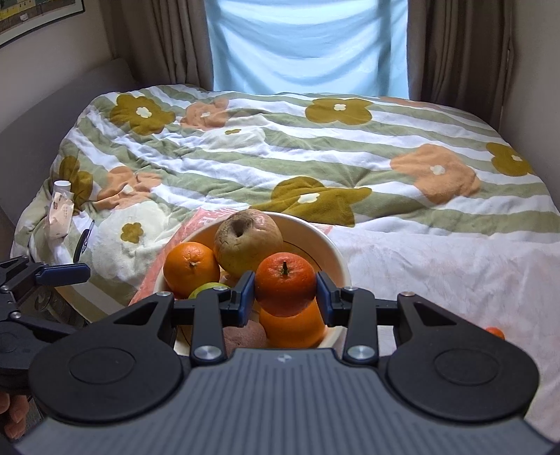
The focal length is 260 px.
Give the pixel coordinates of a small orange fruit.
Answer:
(495, 333)

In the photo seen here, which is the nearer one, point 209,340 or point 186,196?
point 209,340

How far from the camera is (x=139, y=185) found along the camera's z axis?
0.777 meters

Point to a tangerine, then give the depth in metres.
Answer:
[285, 284], 0.121 metres

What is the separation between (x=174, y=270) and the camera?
9.48 inches

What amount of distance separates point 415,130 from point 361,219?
0.507 metres

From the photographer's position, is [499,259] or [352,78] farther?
[352,78]

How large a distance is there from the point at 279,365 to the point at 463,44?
4.816ft

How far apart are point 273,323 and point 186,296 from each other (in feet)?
0.317

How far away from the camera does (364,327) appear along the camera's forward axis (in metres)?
0.070

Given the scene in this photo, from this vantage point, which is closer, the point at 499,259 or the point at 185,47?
the point at 499,259

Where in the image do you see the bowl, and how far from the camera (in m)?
(336, 256), 0.256 m

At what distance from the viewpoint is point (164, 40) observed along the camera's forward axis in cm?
108.9

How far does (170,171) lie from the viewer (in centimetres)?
83.4

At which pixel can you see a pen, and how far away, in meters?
[82, 245], 0.599 meters

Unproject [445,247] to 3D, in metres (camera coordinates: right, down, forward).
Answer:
(0.210, 0.041, 0.290)

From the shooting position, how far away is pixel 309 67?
4.191ft

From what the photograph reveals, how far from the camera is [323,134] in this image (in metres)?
0.854

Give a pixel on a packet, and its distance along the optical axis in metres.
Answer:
[61, 214], 0.633 metres

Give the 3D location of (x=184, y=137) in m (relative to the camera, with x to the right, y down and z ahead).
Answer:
(-0.401, -0.324, 0.974)

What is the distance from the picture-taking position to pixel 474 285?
0.780 feet

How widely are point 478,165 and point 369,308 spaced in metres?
0.885
